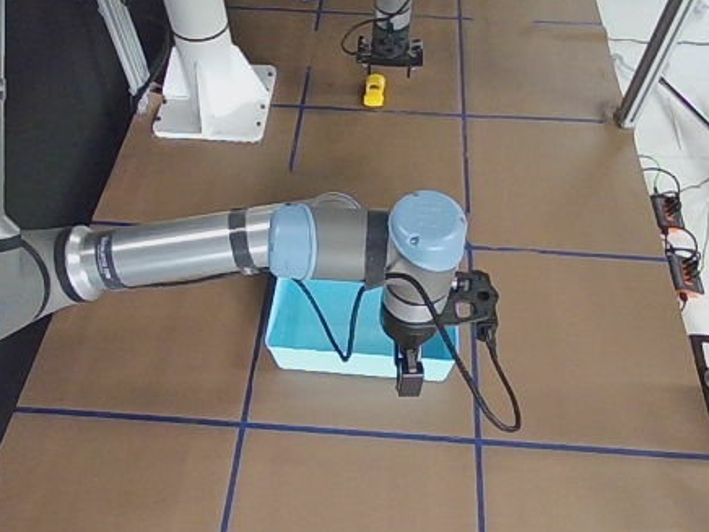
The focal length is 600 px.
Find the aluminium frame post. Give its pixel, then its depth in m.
(683, 5), 1.174 m
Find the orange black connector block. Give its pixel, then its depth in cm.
(685, 266), 128.9 cm
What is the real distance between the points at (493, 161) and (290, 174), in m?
0.467
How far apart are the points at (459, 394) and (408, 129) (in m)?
0.674
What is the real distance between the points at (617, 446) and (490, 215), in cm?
51.7
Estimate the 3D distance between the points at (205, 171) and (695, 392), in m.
1.075
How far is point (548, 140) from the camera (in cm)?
141.9
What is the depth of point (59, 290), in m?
0.716
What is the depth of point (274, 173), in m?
1.356
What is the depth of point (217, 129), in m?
1.413
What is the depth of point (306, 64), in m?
1.576
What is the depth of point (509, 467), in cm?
98.1
